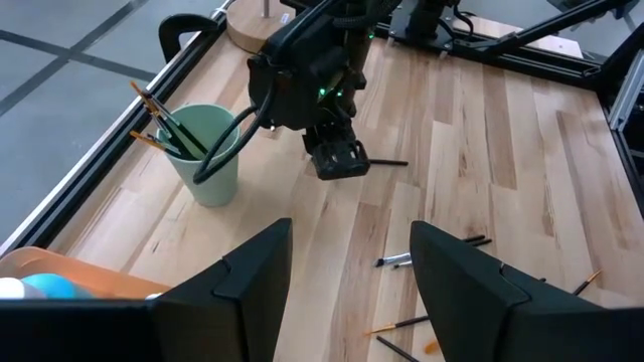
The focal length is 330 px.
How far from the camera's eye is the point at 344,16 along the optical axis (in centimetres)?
24.7

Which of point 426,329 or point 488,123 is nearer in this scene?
point 426,329

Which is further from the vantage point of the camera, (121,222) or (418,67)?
(418,67)

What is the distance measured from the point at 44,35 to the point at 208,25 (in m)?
1.98

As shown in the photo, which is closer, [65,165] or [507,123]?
[507,123]

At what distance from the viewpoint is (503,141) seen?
52.7 cm

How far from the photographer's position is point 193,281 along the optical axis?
0.217 feet

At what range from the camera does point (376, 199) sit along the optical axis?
436 millimetres

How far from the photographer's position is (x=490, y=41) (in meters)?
0.63

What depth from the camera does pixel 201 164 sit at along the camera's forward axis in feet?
0.99

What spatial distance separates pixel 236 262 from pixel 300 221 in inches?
13.06

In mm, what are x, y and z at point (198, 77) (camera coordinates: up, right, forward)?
(174, -205, 531)

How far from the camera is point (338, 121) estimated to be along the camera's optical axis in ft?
1.16

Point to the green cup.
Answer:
[213,183]

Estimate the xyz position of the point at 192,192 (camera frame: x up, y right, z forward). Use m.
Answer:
(-0.010, -0.154, 0.381)

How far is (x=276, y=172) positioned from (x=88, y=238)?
22.9 centimetres

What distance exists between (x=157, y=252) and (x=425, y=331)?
1.001ft

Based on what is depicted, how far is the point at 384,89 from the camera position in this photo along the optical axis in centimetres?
56.9
